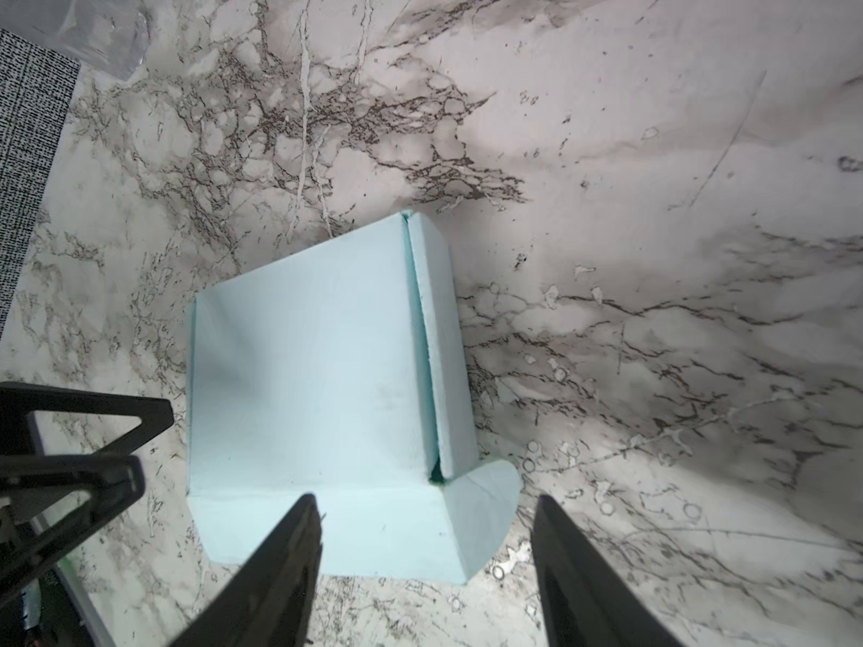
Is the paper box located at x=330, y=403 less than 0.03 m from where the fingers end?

no

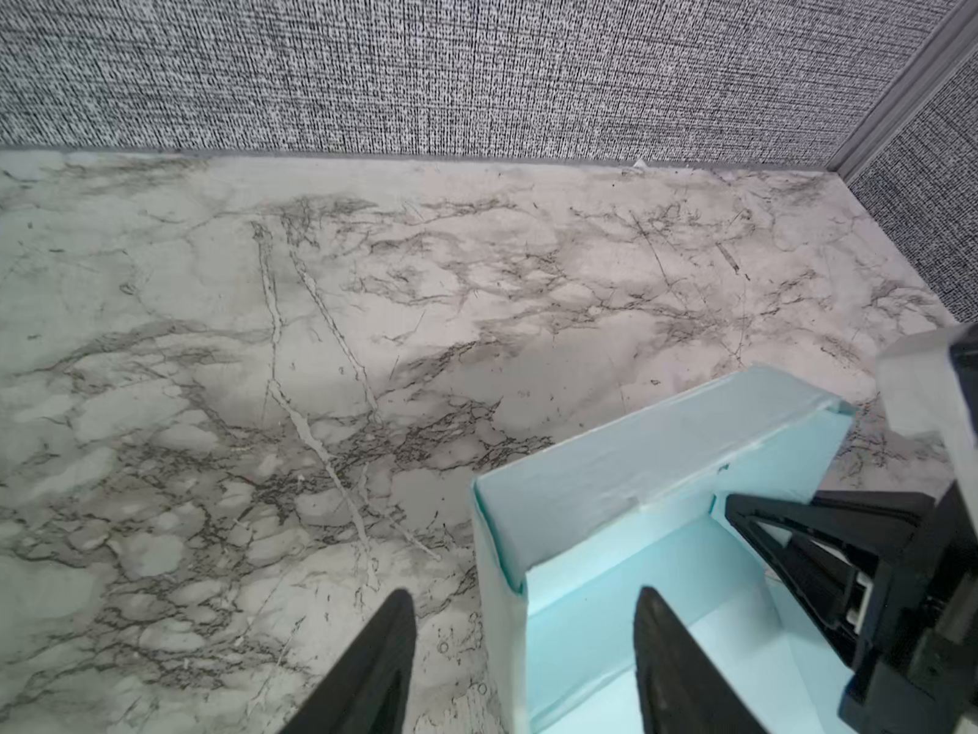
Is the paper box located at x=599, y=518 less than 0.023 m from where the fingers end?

no

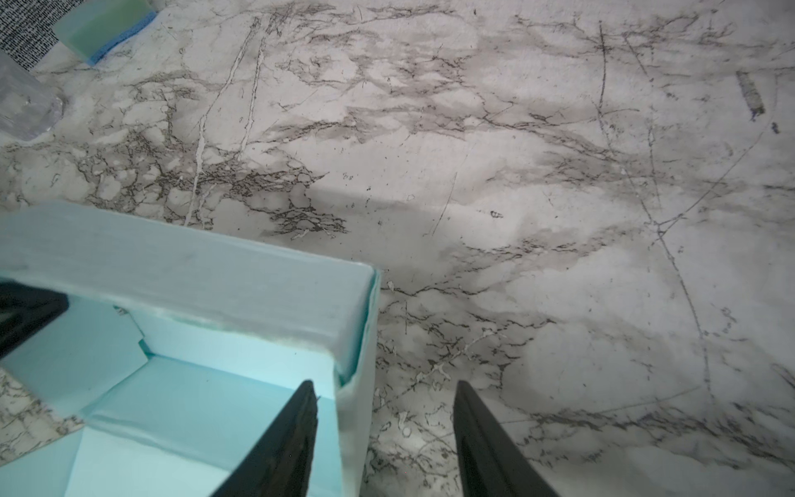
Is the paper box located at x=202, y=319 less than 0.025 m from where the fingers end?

no

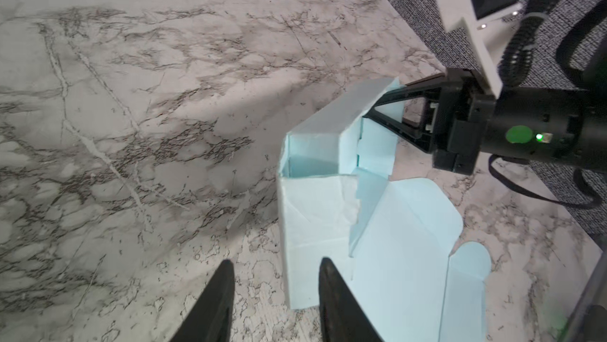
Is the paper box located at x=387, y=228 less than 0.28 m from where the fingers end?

yes

